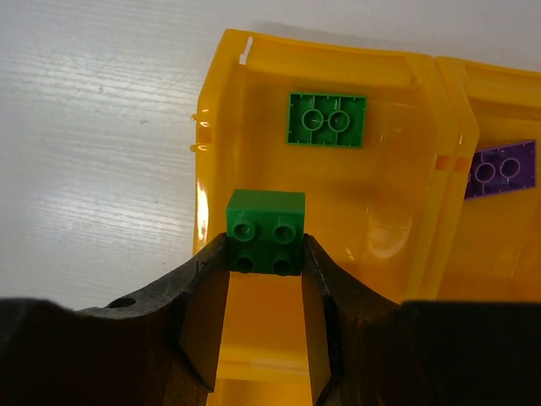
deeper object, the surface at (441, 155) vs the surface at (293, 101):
the surface at (293, 101)
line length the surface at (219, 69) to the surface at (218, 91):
0.7 inches
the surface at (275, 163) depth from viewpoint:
9.0 inches
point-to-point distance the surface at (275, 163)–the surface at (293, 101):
1.8 inches
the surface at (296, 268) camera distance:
5.5 inches
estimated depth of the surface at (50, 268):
10.0 inches
